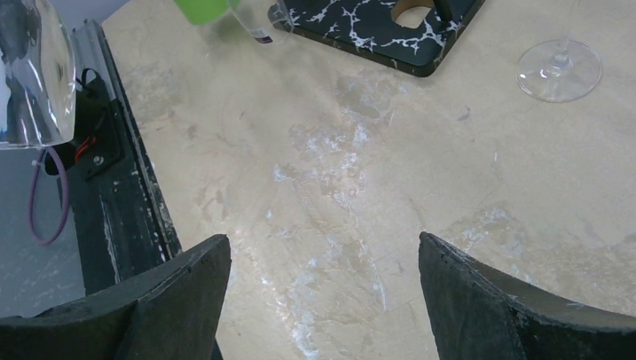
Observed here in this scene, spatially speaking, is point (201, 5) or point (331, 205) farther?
point (201, 5)

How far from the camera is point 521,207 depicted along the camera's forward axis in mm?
330

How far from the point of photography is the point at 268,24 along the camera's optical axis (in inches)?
18.24

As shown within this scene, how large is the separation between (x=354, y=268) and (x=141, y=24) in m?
0.597

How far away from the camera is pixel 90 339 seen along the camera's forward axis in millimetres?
62

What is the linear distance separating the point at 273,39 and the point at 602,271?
0.415m

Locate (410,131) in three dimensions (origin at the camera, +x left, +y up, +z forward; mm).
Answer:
(-97, 51, 400)

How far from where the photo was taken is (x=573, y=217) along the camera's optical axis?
31.1 cm

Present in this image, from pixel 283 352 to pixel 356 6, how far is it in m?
0.404

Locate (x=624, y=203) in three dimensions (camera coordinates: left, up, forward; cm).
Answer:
(-24.8, -1.9, 30.2)

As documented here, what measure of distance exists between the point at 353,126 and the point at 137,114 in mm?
349

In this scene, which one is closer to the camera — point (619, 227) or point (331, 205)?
point (619, 227)

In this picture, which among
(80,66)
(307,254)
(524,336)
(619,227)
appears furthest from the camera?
(80,66)

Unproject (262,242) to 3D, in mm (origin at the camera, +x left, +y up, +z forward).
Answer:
(59, -66, 411)

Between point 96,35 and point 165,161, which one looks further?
point 96,35

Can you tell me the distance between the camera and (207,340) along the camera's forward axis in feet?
0.395

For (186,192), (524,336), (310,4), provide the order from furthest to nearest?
(310,4) > (186,192) > (524,336)

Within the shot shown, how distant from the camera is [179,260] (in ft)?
0.365

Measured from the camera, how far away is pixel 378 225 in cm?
37.1

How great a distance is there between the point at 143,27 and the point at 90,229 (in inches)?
14.72

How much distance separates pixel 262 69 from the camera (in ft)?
1.713

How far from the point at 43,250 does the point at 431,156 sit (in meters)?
0.524

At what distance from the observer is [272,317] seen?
14.64 inches
